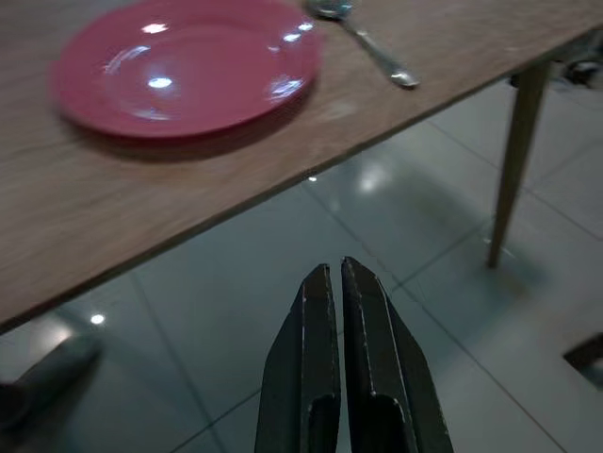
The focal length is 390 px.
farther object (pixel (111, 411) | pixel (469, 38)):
pixel (111, 411)
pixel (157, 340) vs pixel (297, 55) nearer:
pixel (297, 55)
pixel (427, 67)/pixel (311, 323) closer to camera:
pixel (311, 323)
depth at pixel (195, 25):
349 mm
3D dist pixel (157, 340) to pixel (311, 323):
933 mm
